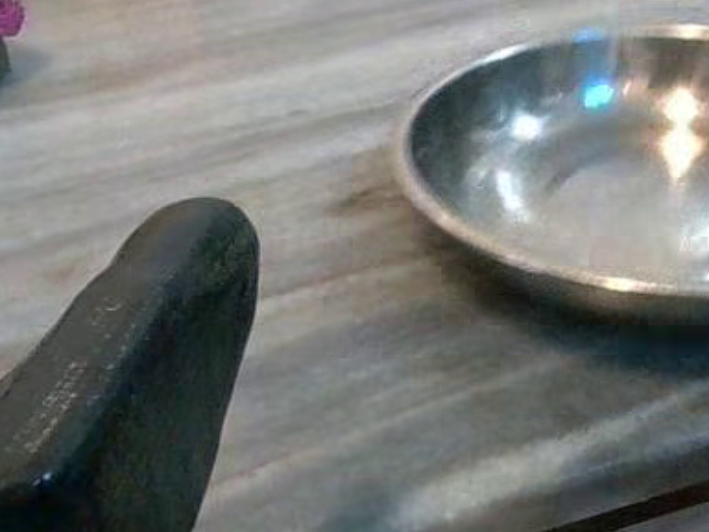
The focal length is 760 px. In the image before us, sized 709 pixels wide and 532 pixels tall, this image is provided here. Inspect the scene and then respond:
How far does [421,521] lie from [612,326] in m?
0.07

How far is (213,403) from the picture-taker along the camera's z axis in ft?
0.29

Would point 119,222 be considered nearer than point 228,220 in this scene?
No

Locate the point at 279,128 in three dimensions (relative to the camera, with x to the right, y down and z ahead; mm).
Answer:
(-29, -54, 294)

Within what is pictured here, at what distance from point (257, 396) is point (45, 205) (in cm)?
12.7

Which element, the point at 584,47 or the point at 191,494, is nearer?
the point at 191,494

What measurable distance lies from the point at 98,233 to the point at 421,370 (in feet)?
0.40

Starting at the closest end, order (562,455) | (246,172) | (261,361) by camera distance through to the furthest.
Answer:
(562,455) < (261,361) < (246,172)

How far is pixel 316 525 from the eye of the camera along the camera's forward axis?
0.492ft

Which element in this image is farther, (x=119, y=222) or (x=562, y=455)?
(x=119, y=222)

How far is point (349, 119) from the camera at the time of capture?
29.5 centimetres

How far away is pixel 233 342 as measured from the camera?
0.316 feet

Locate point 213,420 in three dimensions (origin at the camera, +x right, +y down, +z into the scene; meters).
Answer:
(-0.016, 0.018, 0.090)

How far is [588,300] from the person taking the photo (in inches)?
6.65

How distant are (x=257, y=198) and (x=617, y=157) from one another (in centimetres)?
12.3

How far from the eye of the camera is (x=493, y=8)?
1.302 ft

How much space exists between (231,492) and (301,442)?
0.68 inches

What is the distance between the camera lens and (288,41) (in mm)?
381

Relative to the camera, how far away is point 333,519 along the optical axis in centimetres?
15.1

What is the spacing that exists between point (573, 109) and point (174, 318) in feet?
0.72

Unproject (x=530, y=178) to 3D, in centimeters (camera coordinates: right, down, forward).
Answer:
(5.9, -2.9, 24.2)

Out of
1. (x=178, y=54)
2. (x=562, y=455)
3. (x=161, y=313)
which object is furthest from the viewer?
(x=178, y=54)

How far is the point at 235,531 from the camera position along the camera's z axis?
151mm
